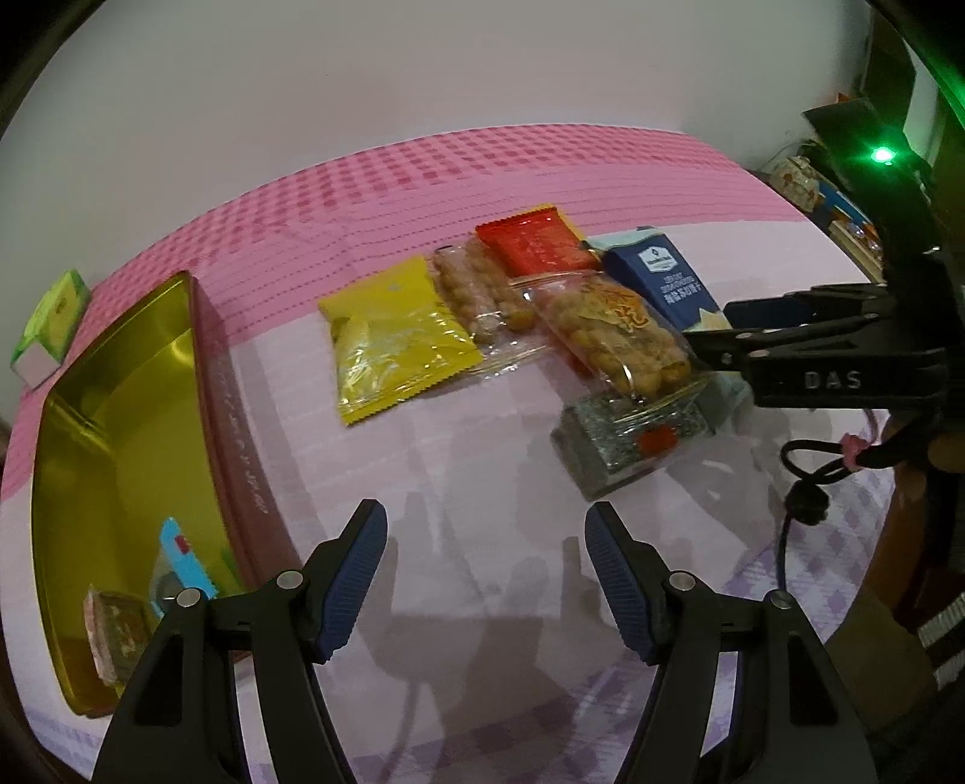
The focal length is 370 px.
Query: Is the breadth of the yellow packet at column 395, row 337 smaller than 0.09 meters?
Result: Yes.
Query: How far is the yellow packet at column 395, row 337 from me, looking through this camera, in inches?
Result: Roughly 7.1 inches.
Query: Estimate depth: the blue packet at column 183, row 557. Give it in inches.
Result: Roughly 4.3 inches.
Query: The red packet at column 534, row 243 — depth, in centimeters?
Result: Roughly 20.1 centimeters.
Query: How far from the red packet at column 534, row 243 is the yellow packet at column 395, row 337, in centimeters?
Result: Roughly 9.8 centimeters.
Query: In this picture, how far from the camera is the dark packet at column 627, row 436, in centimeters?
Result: Roughly 14.0 centimeters.
